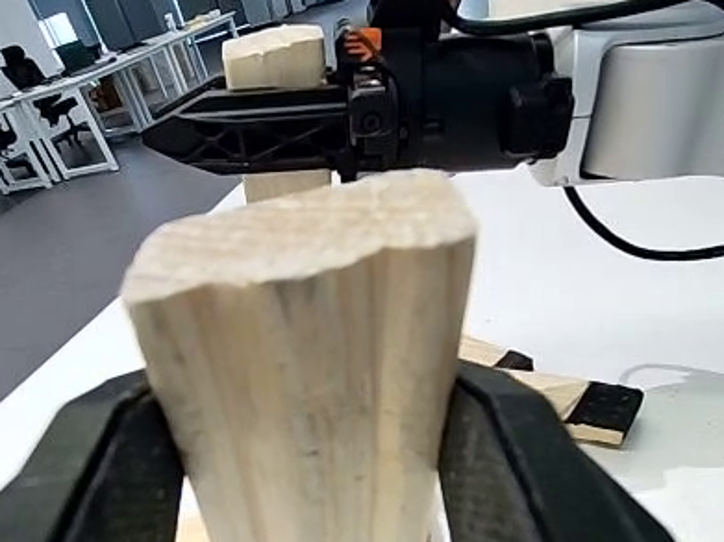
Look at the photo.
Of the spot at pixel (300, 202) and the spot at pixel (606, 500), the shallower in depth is the spot at pixel (606, 500).
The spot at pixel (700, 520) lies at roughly 25.2 cm from the camera.
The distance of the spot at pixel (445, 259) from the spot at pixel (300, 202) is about 2.6 cm.
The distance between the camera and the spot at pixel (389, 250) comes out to 7.1 cm.
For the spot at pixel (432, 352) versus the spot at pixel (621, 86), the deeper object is the spot at pixel (621, 86).
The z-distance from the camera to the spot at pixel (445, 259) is 7.1 cm.
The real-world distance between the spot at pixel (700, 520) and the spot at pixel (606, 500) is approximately 25.1 cm.
